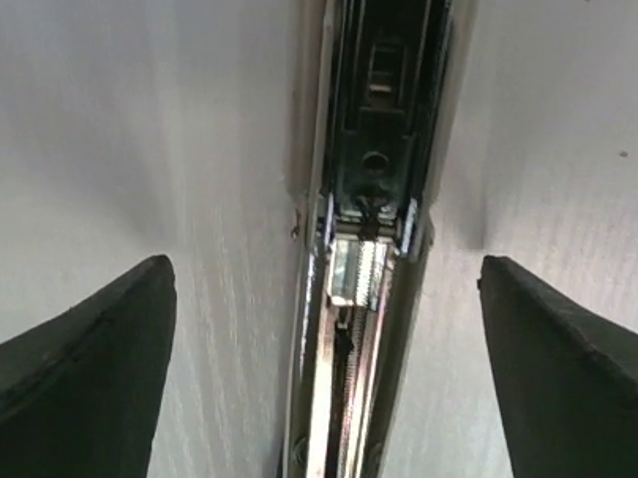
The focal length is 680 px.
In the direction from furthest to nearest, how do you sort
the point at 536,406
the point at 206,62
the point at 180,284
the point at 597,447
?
the point at 180,284 → the point at 206,62 → the point at 536,406 → the point at 597,447

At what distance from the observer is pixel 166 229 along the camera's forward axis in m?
0.154

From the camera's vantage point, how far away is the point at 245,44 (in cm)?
12.9

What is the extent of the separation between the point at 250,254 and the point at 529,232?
0.208ft

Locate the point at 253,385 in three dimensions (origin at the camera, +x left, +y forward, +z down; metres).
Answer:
(0.017, 0.181, 0.038)

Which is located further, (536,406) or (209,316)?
(209,316)

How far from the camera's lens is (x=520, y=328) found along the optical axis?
0.387ft

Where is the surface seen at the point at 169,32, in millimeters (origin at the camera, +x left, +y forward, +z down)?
(28, 128, -39)

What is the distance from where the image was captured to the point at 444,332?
17.0 centimetres

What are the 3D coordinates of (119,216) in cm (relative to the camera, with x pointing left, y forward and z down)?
(4.4, 15.2, -0.5)

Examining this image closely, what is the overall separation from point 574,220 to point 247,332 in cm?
8.2

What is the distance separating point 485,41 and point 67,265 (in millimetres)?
105

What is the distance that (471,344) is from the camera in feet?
0.564

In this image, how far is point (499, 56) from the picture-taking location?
12.9 cm

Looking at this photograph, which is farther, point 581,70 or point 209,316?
point 209,316

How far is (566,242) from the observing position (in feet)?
0.505

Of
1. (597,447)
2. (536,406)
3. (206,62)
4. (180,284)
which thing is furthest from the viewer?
(180,284)

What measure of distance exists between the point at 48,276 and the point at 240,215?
0.162ft

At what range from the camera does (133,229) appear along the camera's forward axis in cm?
15.4

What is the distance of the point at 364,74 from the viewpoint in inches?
4.48

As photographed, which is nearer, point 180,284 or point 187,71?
point 187,71

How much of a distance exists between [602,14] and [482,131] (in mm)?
32

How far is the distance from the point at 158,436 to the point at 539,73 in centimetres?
13.8
